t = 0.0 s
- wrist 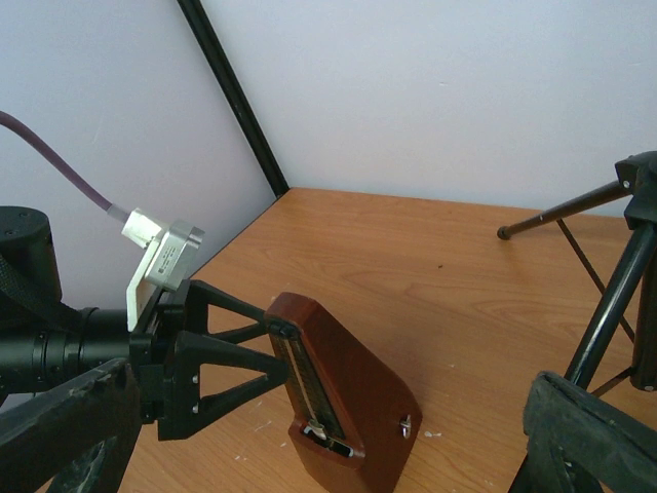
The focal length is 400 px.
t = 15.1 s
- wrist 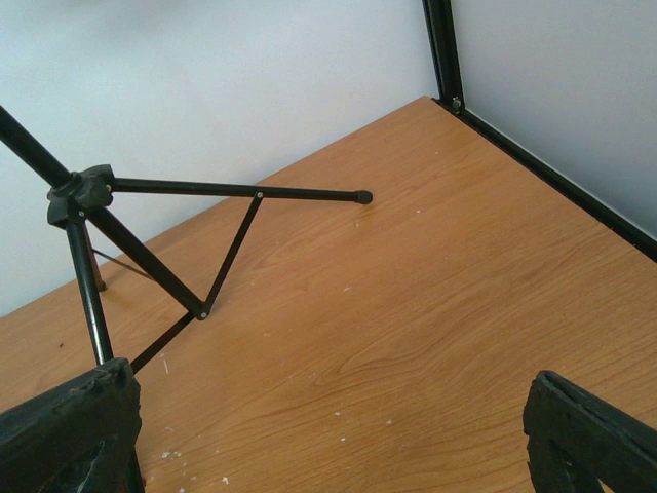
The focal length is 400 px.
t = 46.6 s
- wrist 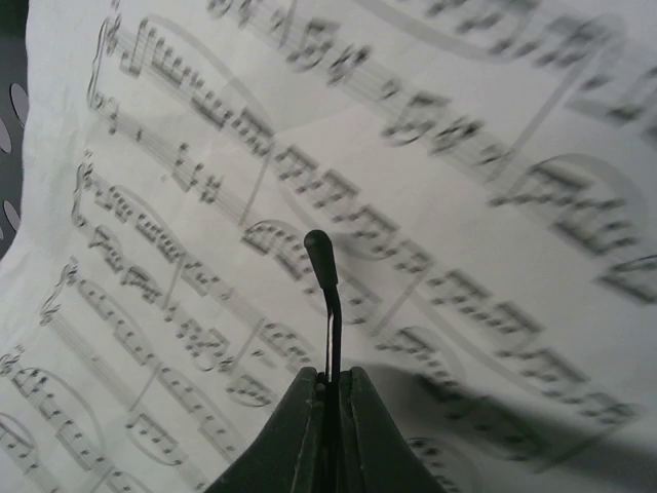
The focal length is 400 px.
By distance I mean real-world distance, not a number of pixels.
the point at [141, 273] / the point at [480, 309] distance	127 mm
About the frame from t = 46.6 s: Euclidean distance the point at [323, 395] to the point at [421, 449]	41 mm
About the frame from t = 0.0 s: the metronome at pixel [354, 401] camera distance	314 mm
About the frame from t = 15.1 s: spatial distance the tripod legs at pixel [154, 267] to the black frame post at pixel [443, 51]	519 mm
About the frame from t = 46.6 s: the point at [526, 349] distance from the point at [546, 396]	12 mm
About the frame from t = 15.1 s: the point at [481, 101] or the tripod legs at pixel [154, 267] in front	the tripod legs at pixel [154, 267]
